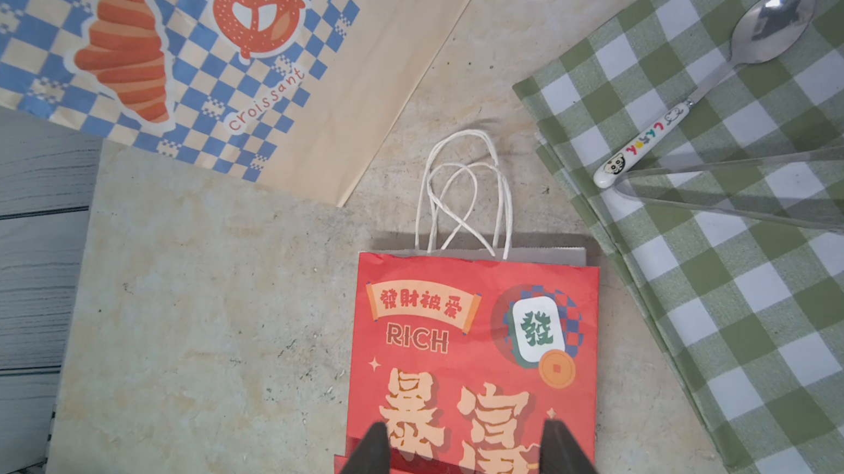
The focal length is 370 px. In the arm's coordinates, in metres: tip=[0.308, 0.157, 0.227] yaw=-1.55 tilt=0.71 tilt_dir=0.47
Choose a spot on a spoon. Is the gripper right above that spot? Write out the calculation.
Spoon: pixel (767, 27)
Spot straight below the gripper: (559, 337)
Gap right in the picture ≈ 0.142 m
Gap up in the picture ≈ 0.196 m
Picture right, in the arm's axes = (cos(yaw), sin(yaw)) = (cos(-1.55), sin(-1.55)) = (0.021, -1.000)
Picture up, in the arm's axes = (-sin(yaw), cos(yaw)) = (1.000, 0.021)
Move = gap right * picture right + gap up * picture up = 0.142 * (0.021, -1.000) + 0.196 * (1.000, 0.021) = (0.199, -0.138) m
New position = tip + move = (0.308, 0.157) + (0.199, -0.138) = (0.507, 0.019) m
Length of the move = sqrt(0.199^2 + (-0.138)^2) = 0.242 m
Lined up (within 0.02 m)? 0.242 >= 0.02, so no
